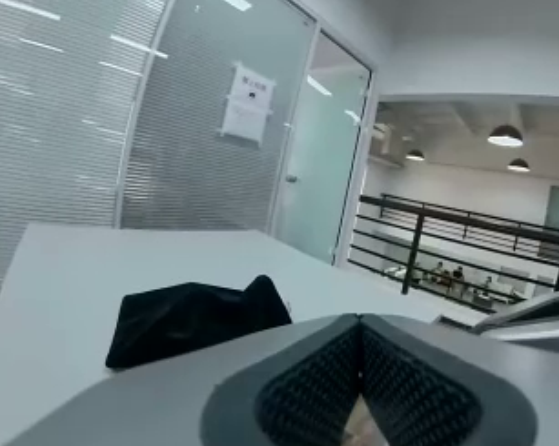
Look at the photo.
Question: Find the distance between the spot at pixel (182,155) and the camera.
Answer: It's roughly 153 cm from the lens.

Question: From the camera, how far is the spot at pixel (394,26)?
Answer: 229 cm from the camera.

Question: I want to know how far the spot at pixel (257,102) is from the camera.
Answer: Its depth is about 171 cm.

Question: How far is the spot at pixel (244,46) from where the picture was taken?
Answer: Approximately 153 cm.

